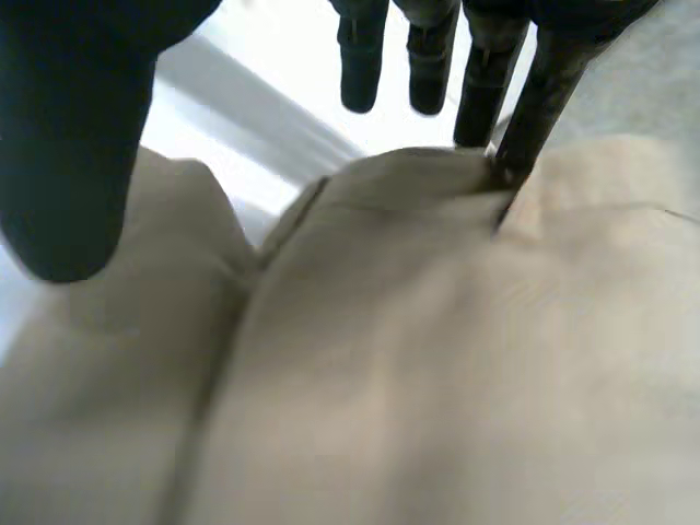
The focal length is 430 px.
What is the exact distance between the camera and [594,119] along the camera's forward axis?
721mm

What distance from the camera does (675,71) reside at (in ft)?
2.130

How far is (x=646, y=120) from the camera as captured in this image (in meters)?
0.656

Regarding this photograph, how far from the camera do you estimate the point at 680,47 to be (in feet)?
2.151

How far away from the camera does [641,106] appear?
669 mm

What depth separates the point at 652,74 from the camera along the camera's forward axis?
2.209 feet

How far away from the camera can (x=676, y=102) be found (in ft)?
2.078

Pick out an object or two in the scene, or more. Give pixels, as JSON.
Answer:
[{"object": "cloth", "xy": [438, 351]}]

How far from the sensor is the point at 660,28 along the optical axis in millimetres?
690

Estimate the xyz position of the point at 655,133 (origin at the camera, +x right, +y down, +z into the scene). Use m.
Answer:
(0.464, -0.188, 0.640)
